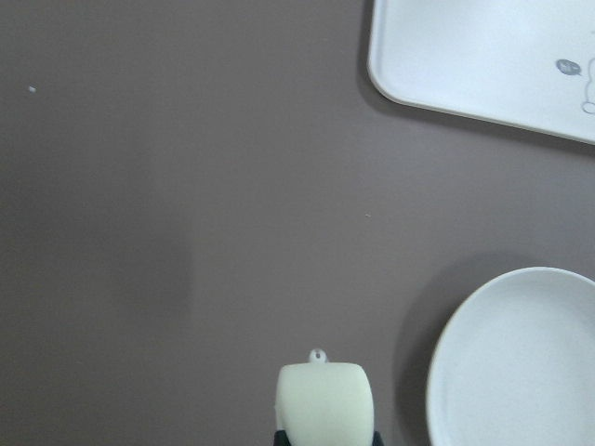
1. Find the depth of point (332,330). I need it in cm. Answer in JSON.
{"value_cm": 31.7}
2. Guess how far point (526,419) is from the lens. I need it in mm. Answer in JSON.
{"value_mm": 331}
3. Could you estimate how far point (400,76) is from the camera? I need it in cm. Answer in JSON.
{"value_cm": 36.6}
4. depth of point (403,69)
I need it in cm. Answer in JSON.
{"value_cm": 36.9}
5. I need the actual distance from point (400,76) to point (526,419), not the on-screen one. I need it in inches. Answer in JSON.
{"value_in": 11.5}
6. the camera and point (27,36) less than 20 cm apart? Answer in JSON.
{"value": false}
